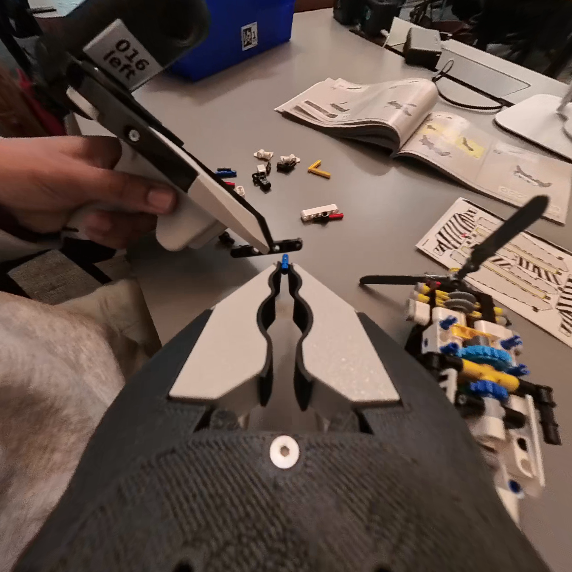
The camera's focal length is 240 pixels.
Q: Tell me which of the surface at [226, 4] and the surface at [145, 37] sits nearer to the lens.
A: The surface at [145, 37] is closest.
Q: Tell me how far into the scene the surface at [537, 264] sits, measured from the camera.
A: Depth: 22.4 centimetres.
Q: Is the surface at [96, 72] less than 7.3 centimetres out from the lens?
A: No.
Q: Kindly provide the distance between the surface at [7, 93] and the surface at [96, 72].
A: I'd say 184.9 centimetres.
